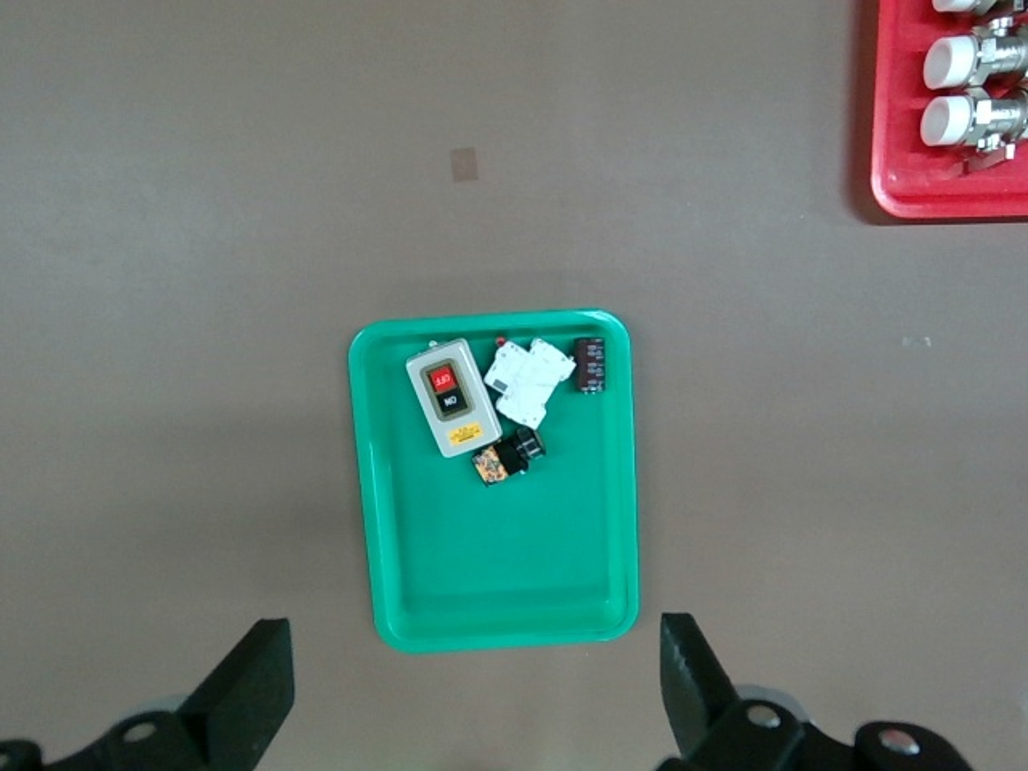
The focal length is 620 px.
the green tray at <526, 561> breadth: 10 in
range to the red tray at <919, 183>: 23 in
